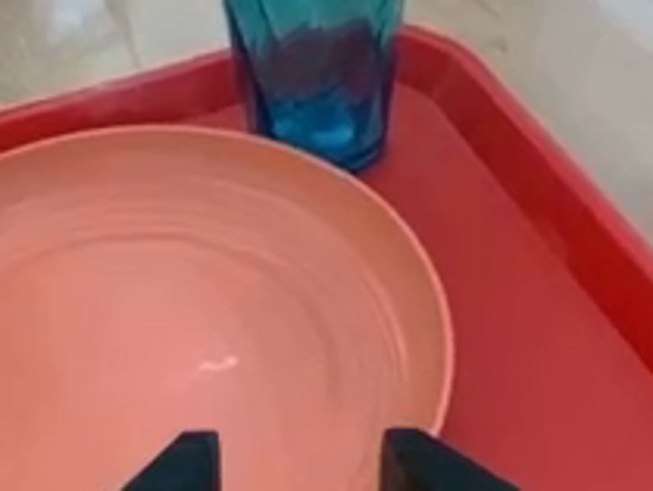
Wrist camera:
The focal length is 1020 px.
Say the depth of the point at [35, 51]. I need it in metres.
about 0.549m
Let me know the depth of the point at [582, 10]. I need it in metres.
about 0.546m
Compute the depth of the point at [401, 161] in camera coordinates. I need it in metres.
about 0.460m
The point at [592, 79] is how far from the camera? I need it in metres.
about 0.502m
